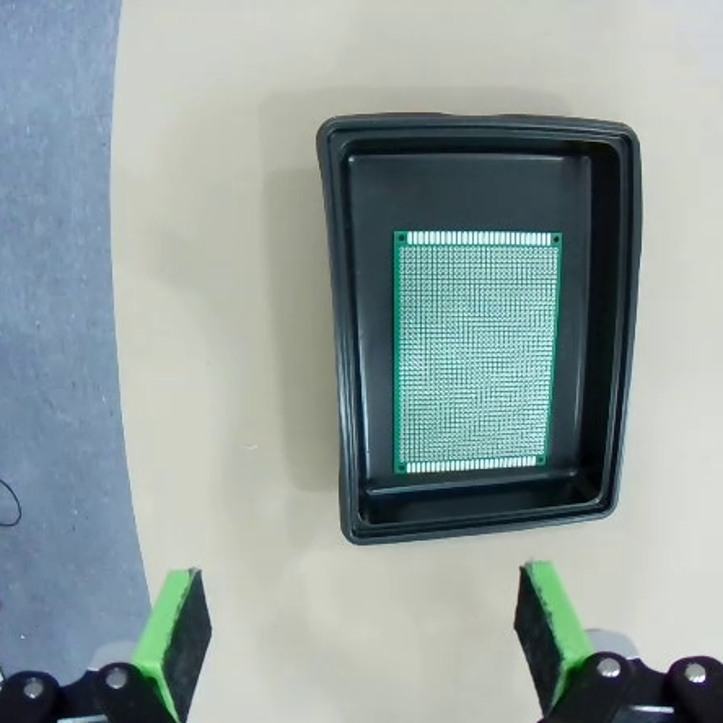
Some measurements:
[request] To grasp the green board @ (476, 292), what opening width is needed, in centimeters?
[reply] 7.9 cm
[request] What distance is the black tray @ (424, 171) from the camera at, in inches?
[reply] 9.6 in
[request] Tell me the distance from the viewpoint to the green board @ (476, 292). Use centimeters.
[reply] 26.4 cm
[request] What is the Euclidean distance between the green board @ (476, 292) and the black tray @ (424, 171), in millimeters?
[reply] 60 mm
